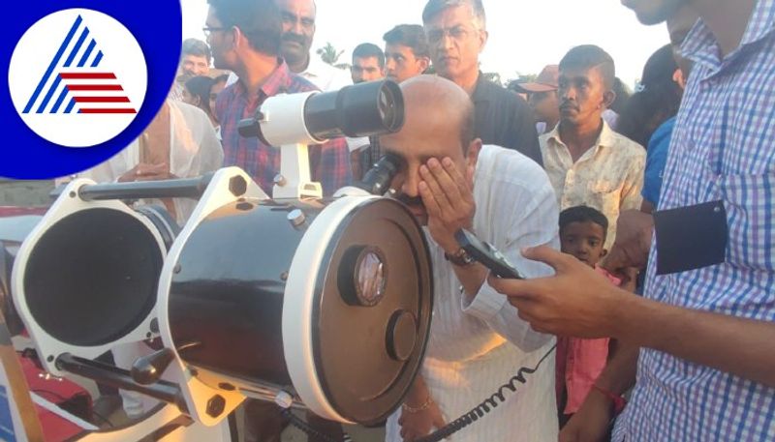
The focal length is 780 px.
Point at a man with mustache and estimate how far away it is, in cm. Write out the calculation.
Location: (591, 142)
Opposite edges: (575, 47), (608, 249)
Span in the image = √((608 − 575)² + (249 − 47)²) = 205 px
Actual span ≈ 63.3 cm
Distance = focal length × actual span ÷ span in the image = 780 × 63.3 ÷ 205 = 240.8 cm
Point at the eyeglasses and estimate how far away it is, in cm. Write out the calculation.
Location: (451, 33)
Opposite edges: (427, 36), (478, 30)
Span in the image = √((478 − 427)² + (36 − 30)²) = 51 px
Actual span ≈ 15.6 cm
Distance = focal length × actual span ÷ span in the image = 780 × 15.6 ÷ 51 = 238.6 cm
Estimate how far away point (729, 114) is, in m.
1.104
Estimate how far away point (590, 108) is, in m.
2.474
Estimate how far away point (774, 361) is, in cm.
104.2
